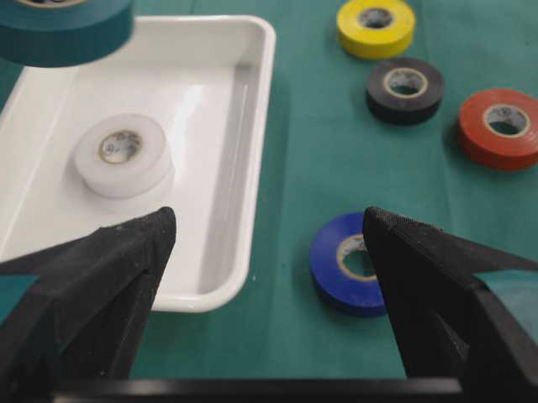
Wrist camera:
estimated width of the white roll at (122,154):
2.9 inches
